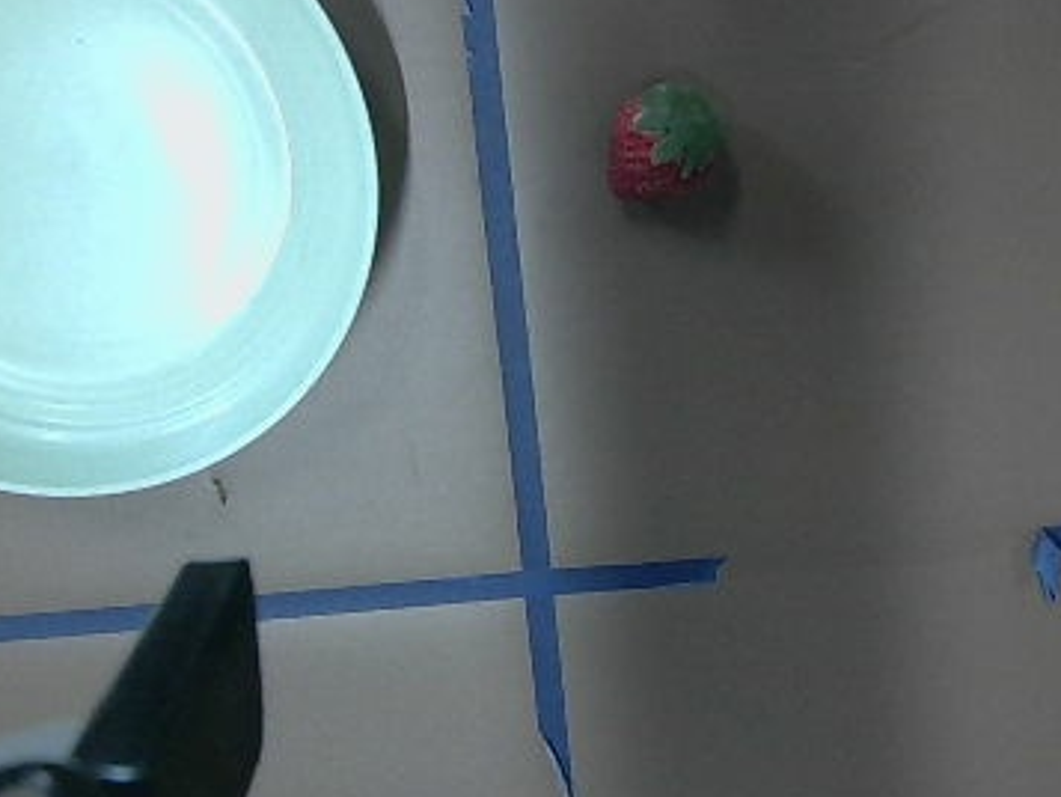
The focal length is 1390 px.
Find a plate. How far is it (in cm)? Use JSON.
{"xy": [34, 150], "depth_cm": 41.6}
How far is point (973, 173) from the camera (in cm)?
42.4
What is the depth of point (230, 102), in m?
0.411
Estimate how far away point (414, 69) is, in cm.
41.4
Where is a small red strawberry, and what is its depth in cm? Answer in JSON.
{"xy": [670, 135], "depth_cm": 39.1}
